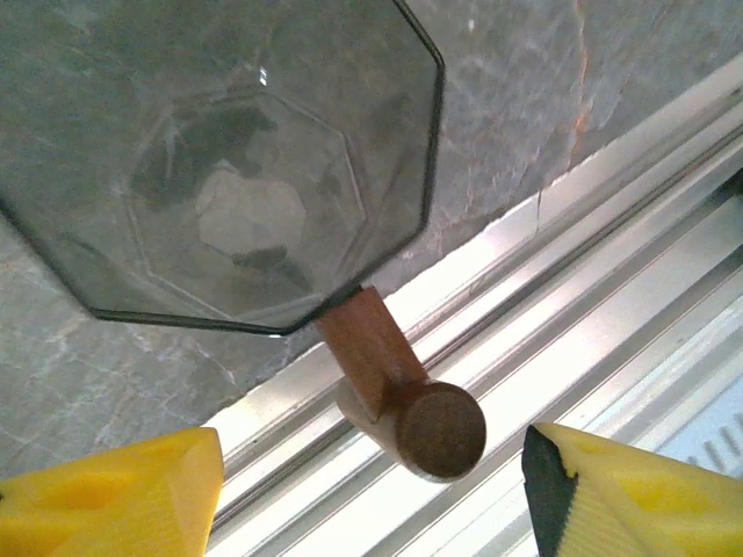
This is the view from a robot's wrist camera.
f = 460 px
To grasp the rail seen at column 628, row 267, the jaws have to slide right.
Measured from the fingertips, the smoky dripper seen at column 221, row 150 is 12.5 cm away.
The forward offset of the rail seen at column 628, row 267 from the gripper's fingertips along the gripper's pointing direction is 11.9 cm.
